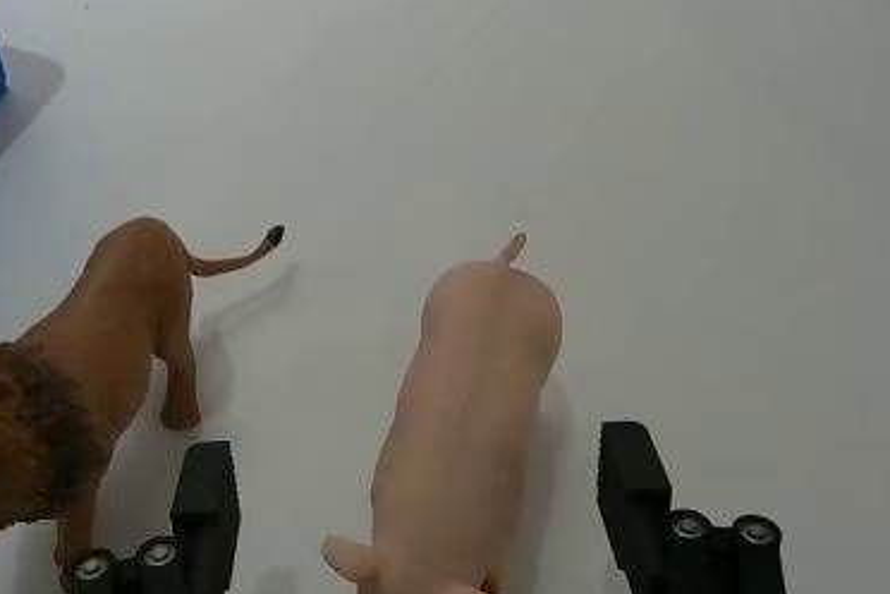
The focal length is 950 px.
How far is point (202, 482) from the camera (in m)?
0.157
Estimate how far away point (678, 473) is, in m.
0.216
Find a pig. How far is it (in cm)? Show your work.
Pixel: (450, 477)
Edge pixels: (392, 424), (524, 480)
Apparent span = sqrt((524 - 392)**2 + (480 - 424)**2) = 143 px
True span ~ 2.7 cm
Distance = focal length * true span / apparent span = 950 * 2.7 / 143 = 17.9 cm
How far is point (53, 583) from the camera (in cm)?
19.9
